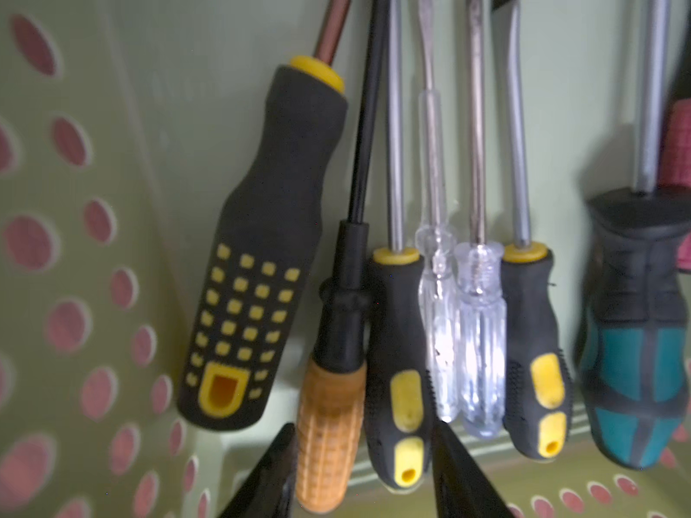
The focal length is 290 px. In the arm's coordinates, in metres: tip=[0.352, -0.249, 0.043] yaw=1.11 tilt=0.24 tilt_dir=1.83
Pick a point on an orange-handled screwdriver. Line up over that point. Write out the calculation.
Orange-handled screwdriver: at (327, 430)
Spot straight below the gripper: (369, 424)
Gap right in the picture ≈ -0.014 m
Gap up in the picture ≈ 0.002 m
Picture right, in the arm's axes = (cos(yaw), sin(yaw)) = (cos(1.11), sin(1.11)) = (0.445, 0.896)
Picture up, in the arm's axes = (-sin(yaw), cos(yaw)) = (-0.896, 0.445)
Move = gap right * picture right + gap up * picture up = -0.014 * (0.445, 0.896) + 0.002 * (-0.896, 0.445) = (-0.008, -0.012) m
Goal = tip + move = (0.352, -0.249) + (-0.008, -0.012) = (0.344, -0.261) m
Length of the move = sqrt((-0.008)^2 + (-0.012)^2) = 0.014 m
Already lined up (within 0.02 m)? 0.014 < 0.02, so yes
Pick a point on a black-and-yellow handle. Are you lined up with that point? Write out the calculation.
Black-and-yellow handle: at (401, 404)
Spot straight below the gripper: (369, 424)
Gap right in the picture ≈ 0.010 m
Gap up in the picture ≈ 0.007 m
Picture right, in the arm's axes = (cos(yaw), sin(yaw)) = (cos(1.11), sin(1.11)) = (0.445, 0.896)
Picture up, in the arm's axes = (-sin(yaw), cos(yaw)) = (-0.896, 0.445)
Move = gap right * picture right + gap up * picture up = 0.010 * (0.445, 0.896) + 0.007 * (-0.896, 0.445) = (-0.002, 0.012) m
Goal = tip + move = (0.352, -0.249) + (-0.002, 0.012) = (0.350, -0.237) m
Length of the move = sqrt((-0.002)^2 + 0.012^2) = 0.012 m
Lined up (within 0.02 m)? 0.012 < 0.02, so yes
